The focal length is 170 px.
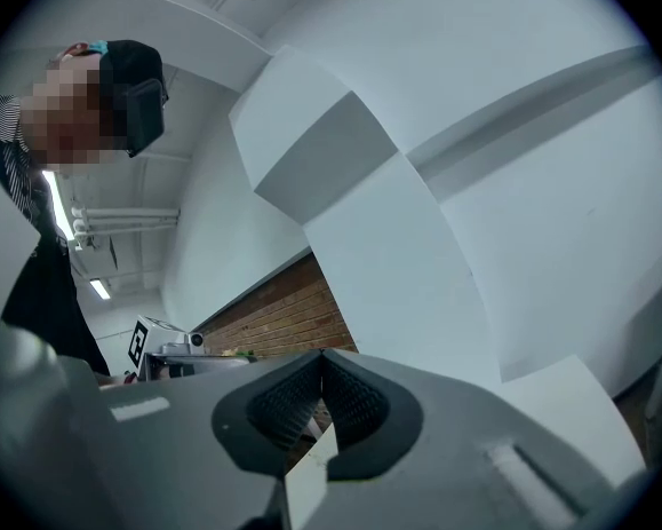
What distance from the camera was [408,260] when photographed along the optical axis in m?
0.45

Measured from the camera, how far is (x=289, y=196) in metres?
0.53

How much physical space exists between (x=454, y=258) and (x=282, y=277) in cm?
85.1

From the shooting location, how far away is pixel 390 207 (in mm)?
452

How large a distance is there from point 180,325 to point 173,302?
0.44 metres

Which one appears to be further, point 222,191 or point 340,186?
point 222,191

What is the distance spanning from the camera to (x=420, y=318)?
17.61 inches

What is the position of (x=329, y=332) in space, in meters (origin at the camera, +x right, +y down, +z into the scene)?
(-0.005, 0.355, 0.871)

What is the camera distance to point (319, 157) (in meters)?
0.43

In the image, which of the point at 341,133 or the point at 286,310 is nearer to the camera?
the point at 341,133

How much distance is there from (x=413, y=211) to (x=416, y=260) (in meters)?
0.13

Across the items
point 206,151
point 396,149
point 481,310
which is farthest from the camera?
point 206,151

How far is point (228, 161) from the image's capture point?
94.7 cm

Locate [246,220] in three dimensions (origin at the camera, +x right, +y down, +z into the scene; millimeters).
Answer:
(-472, -251, 888)

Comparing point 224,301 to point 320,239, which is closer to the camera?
point 320,239

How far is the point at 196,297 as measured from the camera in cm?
156.2

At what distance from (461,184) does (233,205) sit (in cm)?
114.6

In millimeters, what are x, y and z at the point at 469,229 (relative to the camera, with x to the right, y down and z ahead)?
(465, -119, 489)

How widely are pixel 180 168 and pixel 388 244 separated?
7.683 ft

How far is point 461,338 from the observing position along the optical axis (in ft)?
1.28

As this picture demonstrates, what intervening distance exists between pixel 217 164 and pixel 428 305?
151.8 cm

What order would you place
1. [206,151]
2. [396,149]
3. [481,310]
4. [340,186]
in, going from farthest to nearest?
[206,151] → [340,186] → [396,149] → [481,310]

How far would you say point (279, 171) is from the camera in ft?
1.51
